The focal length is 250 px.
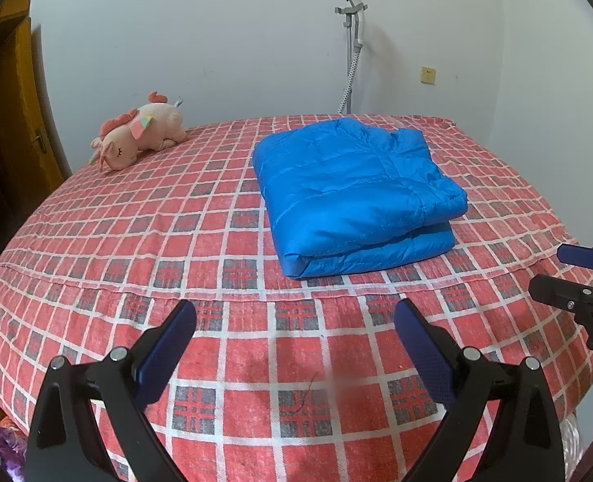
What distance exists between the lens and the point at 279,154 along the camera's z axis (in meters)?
0.344

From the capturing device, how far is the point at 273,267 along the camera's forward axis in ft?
0.948

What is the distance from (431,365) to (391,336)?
0.158m

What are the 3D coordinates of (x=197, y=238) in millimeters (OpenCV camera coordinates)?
(-138, -4, 331)

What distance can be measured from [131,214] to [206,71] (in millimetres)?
970

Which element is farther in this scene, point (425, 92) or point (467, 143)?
point (425, 92)

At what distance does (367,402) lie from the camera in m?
0.173

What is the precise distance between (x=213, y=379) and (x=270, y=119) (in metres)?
0.794

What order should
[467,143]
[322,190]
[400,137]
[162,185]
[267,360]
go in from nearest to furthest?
1. [267,360]
2. [322,190]
3. [400,137]
4. [162,185]
5. [467,143]

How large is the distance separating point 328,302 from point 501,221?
1.180 ft

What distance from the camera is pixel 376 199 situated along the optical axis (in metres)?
0.232

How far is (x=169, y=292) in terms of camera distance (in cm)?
26.3

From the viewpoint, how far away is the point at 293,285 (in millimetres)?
270

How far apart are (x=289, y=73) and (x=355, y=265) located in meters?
1.097

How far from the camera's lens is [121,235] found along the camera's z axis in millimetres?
343

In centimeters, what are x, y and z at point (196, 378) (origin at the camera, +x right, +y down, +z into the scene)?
(-9.0, 12.6, 19.0)

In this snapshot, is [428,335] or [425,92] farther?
[425,92]

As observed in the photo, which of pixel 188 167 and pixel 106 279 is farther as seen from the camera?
pixel 188 167

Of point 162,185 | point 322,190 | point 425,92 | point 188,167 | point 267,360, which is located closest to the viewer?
point 267,360

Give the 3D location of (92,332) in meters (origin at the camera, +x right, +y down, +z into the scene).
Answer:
(-0.244, 0.111, 0.211)

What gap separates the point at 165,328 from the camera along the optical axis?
0.276 feet

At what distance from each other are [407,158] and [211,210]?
0.300 metres

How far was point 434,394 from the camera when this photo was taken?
6.7 centimetres
